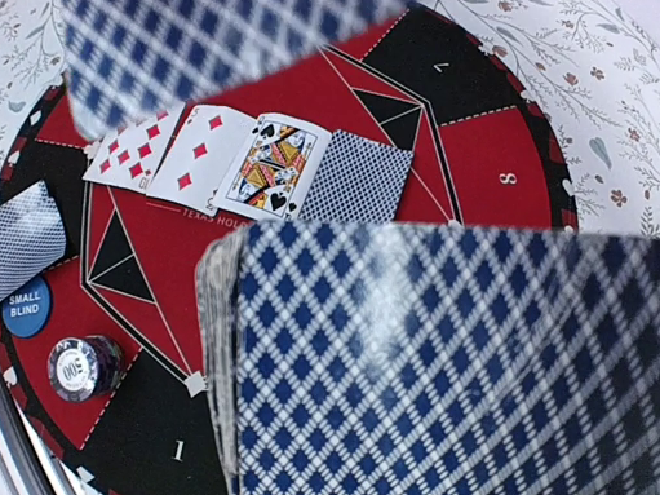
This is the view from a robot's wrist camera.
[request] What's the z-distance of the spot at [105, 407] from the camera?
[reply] 25.7 cm.
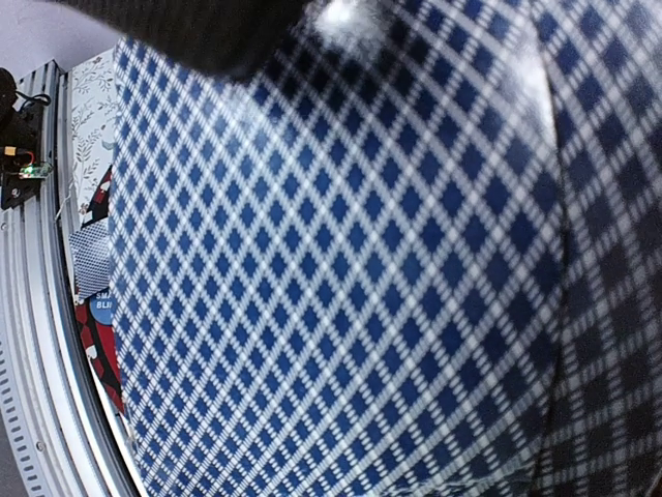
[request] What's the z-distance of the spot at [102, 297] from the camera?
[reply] 29.4 cm.
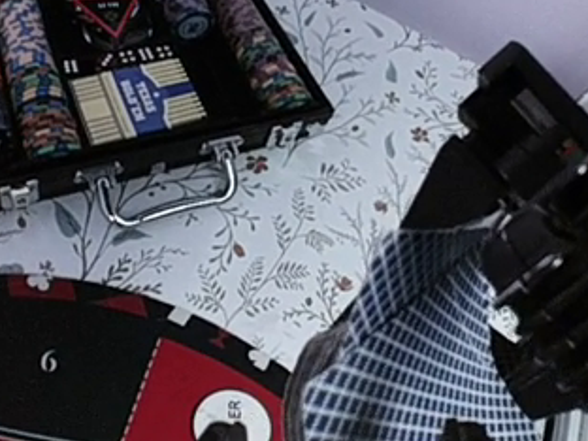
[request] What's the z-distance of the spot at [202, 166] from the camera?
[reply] 48.0 cm.
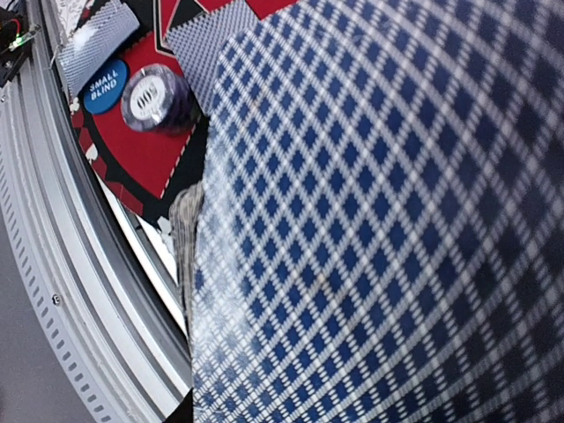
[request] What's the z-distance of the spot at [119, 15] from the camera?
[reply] 19.3 cm.
